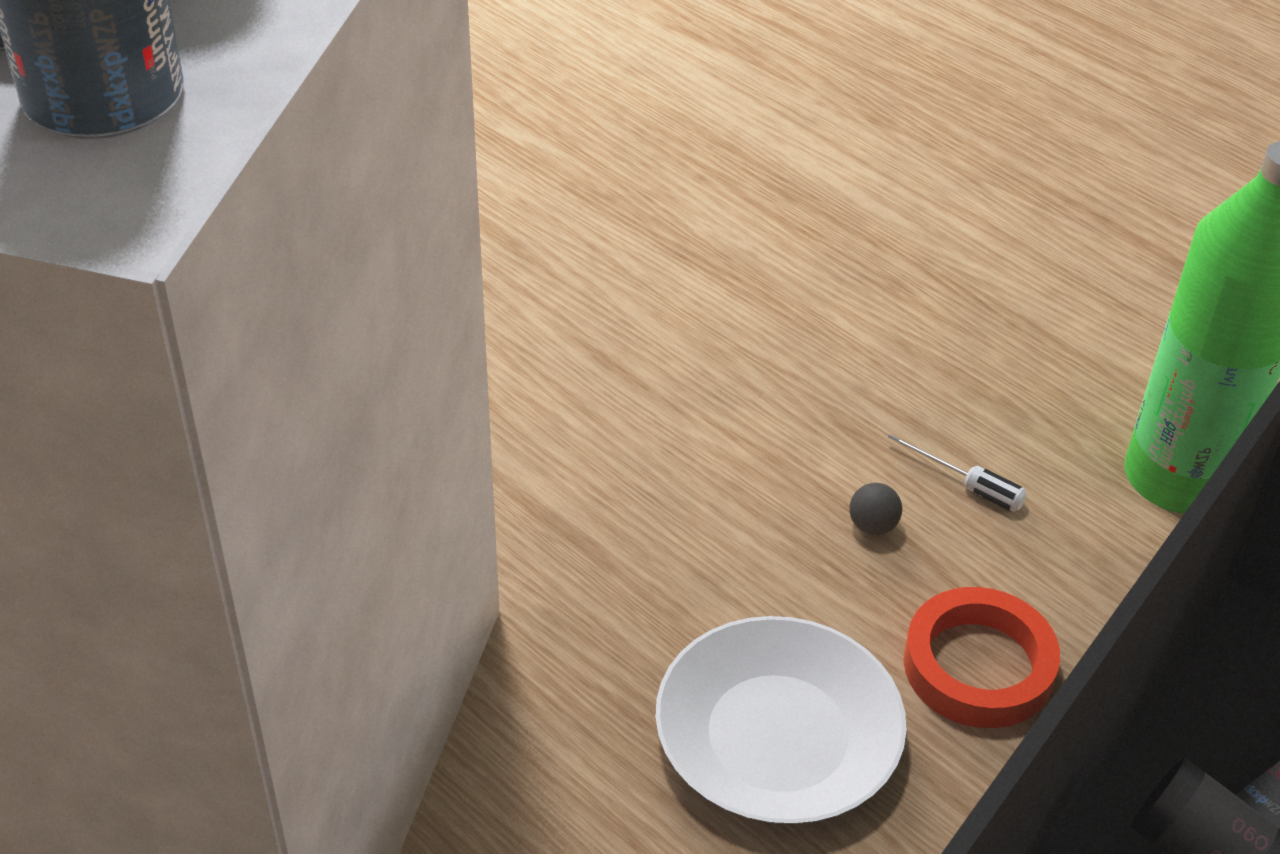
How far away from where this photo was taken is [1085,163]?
67.60 inches

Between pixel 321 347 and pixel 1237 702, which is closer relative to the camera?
pixel 321 347

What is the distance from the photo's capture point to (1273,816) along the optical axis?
3.865ft

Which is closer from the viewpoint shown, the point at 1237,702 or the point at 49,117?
the point at 49,117

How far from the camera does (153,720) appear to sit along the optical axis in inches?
35.13

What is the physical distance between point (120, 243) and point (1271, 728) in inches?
35.47

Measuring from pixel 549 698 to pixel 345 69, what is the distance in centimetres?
58.4

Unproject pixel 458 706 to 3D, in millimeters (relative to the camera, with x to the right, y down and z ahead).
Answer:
(-126, 193, 1261)

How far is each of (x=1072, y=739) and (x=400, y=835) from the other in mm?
430

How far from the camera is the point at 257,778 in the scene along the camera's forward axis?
2.968 ft

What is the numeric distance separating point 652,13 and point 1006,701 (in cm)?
91.1

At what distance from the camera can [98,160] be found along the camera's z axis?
28.50 inches

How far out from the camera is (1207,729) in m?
1.263

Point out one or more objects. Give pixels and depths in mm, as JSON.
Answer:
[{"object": "plate", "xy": [780, 719], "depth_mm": 1260}, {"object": "ball", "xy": [875, 509], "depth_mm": 1358}]

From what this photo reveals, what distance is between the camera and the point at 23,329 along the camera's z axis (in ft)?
2.330

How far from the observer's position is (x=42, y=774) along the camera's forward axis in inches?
37.86

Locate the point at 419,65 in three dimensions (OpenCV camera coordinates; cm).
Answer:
(-10.9, -17.9, 90.6)

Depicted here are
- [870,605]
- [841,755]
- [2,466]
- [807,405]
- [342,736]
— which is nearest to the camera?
[2,466]
